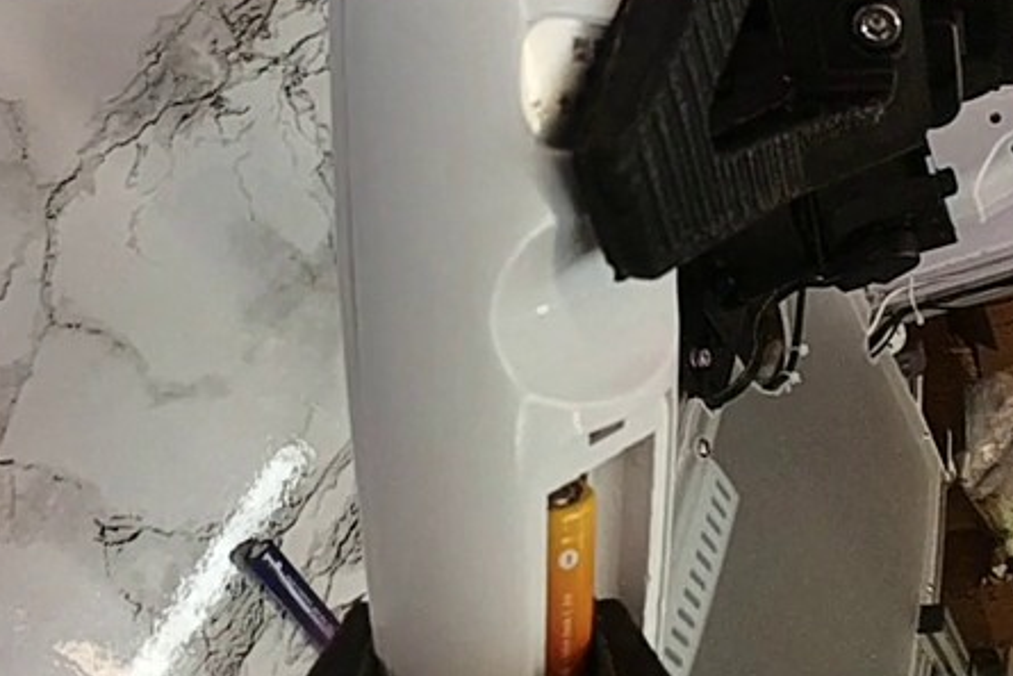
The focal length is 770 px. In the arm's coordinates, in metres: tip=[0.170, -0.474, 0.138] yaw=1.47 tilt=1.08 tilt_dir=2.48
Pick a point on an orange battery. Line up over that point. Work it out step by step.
Orange battery: pixel (572, 504)
Where the gripper would land: (146, 587)
Gap right in the image ≈ -0.013 m (as if seen from straight overhead; perspective puts the point's pixel right of the landing spot)
Gap up in the image ≈ 0.016 m
Image right, in the arm's axes = (cos(yaw), sin(yaw)) = (cos(1.47), sin(1.47)) = (0.101, 0.995)
Image up, in the arm's axes = (-sin(yaw), cos(yaw)) = (-0.995, 0.101)
Move = gap right × image right + gap up × image up = -0.013 × (0.101, 0.995) + 0.016 × (-0.995, 0.101) = (-0.017, -0.011) m
Goal = tip + move = (0.170, -0.474) + (-0.017, -0.011) = (0.153, -0.485) m
Length of the move = √((-0.017)² + (-0.011)²) = 0.02025 m
Already lined up (within 0.02 m)? 0.02025 ≥ 0.02, so no
